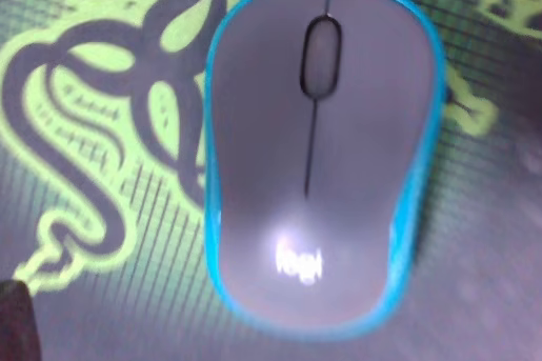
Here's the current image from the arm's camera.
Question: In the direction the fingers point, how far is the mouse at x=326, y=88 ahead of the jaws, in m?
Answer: Roughly 0.041 meters

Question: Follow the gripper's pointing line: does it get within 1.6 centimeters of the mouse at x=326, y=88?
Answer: No

